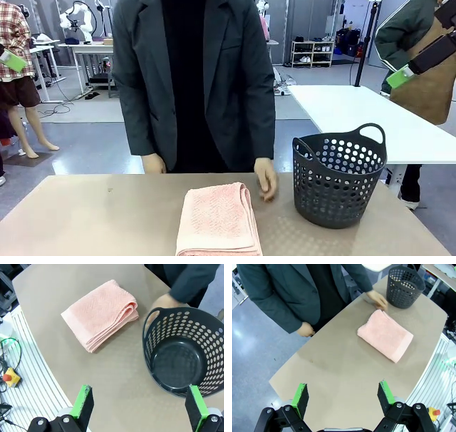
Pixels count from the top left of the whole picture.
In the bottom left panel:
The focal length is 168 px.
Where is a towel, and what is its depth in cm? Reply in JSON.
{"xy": [100, 314], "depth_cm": 59.6}
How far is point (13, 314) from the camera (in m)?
0.87
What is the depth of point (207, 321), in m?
0.45
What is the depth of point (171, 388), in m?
0.55
